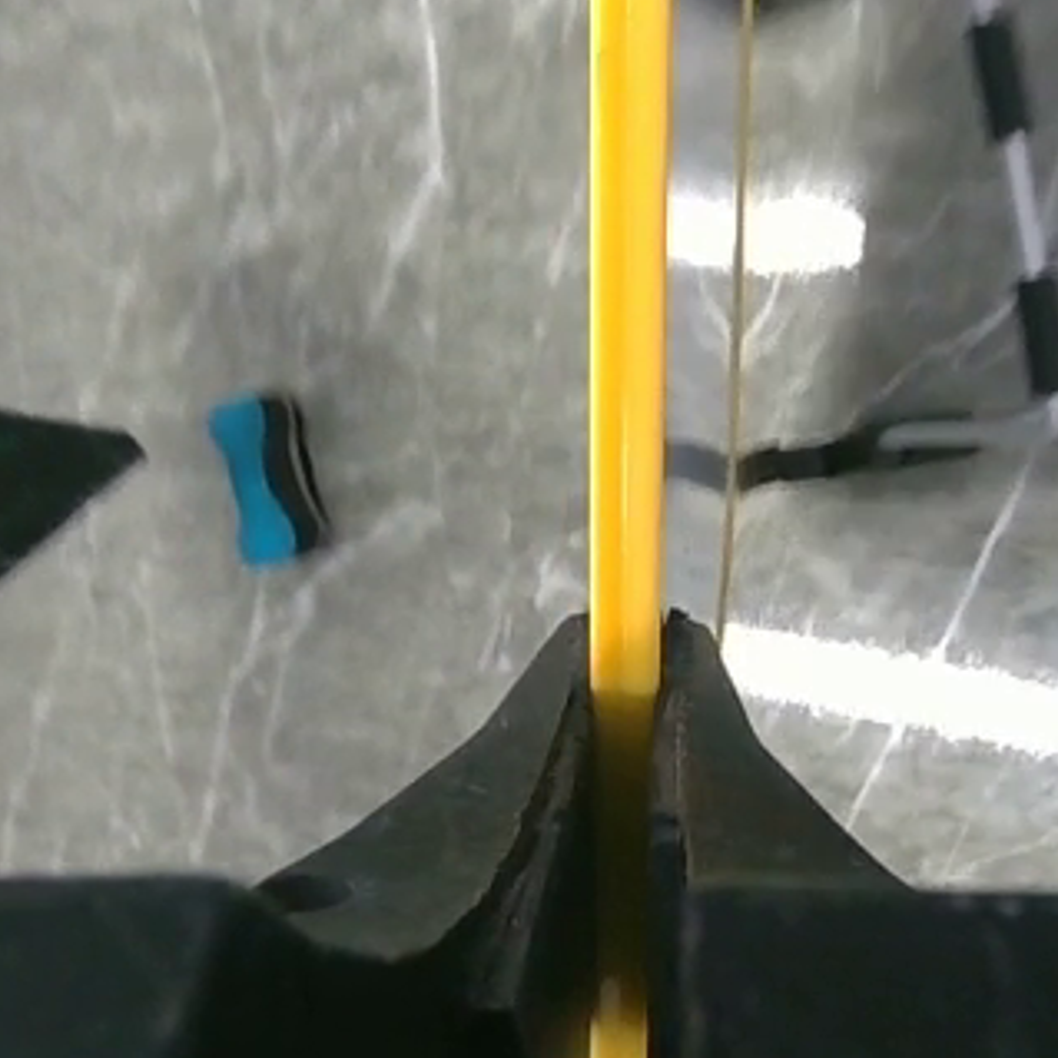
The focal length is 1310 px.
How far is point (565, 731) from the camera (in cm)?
10.8
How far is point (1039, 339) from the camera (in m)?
0.381
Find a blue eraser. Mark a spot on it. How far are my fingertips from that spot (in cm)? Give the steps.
Where the fingertips would meet: at (632, 646), depth: about 14.9 cm
Blue eraser: at (260, 432), depth: about 53.2 cm
Forward = object depth - fingertip depth = 53.2 - 14.9 = 38.3 cm
Right of the fingertips: about -16.6 cm
Down from the fingertips: about -4.0 cm
Straight-line distance = sqrt(forward^2 + right^2 + down^2) = sqrt(38.3^2 + (-16.6)^2 + (-4.0)^2) = 41.9 cm
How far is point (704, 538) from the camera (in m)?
0.441
